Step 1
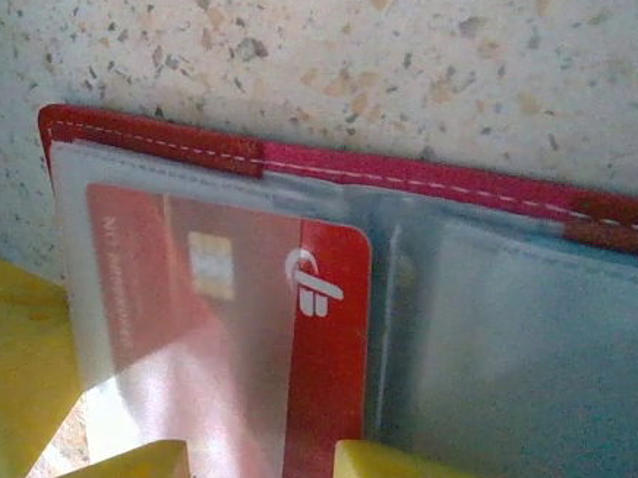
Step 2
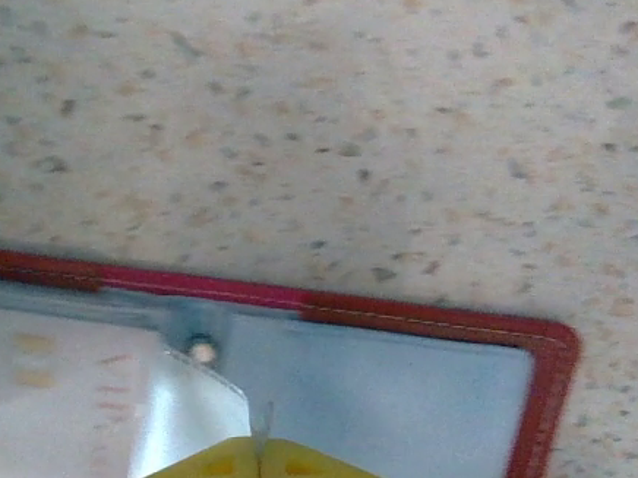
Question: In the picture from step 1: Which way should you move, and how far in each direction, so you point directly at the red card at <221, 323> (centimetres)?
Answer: 0.7 centimetres left / 1.8 centimetres up

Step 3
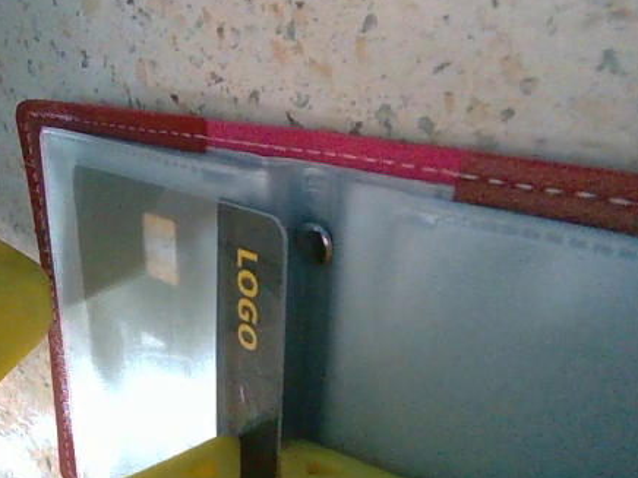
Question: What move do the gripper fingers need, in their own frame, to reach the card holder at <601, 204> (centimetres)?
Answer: 3.4 centimetres right / 5.1 centimetres up / 1.4 centimetres back

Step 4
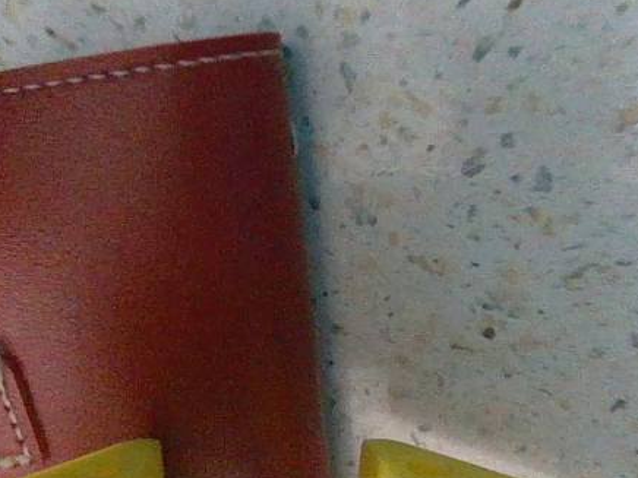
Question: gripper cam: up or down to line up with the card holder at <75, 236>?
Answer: Up

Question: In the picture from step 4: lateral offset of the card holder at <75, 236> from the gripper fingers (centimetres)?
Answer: 2.7 centimetres left

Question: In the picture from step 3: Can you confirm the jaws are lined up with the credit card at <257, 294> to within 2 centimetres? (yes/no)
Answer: No

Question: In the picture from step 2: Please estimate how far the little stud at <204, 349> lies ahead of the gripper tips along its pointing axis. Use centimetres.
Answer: 3.0 centimetres

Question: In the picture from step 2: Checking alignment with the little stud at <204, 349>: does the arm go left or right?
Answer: Left

